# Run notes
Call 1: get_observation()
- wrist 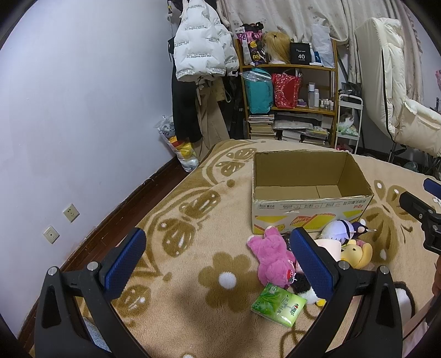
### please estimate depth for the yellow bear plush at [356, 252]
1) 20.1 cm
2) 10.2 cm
1

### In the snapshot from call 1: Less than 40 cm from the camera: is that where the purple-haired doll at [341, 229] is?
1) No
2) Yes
2

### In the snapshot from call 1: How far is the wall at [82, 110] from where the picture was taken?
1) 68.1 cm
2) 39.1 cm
1

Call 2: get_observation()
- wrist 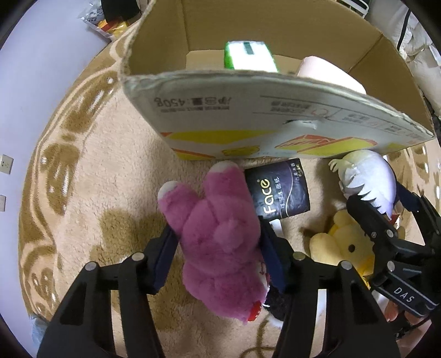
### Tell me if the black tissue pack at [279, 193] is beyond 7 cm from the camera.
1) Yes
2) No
1

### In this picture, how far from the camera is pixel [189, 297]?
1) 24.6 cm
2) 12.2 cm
2

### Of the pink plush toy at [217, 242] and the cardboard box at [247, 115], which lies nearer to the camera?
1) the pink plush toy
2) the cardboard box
2

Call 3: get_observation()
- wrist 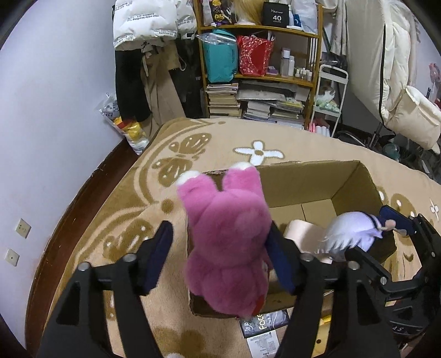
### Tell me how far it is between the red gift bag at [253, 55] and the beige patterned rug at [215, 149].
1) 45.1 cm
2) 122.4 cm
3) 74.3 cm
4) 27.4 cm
3

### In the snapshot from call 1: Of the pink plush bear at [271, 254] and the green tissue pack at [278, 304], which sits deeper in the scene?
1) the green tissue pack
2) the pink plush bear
2

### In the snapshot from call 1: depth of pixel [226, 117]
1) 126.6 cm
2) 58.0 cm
1

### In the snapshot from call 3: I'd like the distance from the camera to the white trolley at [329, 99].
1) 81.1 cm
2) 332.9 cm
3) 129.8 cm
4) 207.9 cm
1

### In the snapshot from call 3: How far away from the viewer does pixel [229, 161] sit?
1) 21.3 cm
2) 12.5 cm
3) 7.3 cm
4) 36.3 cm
4

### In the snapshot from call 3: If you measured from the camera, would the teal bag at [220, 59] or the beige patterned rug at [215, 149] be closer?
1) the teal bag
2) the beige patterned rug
2

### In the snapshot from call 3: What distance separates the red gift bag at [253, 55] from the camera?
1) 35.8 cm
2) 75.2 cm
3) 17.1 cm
2

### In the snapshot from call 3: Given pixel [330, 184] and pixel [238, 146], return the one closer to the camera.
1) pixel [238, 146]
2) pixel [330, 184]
2

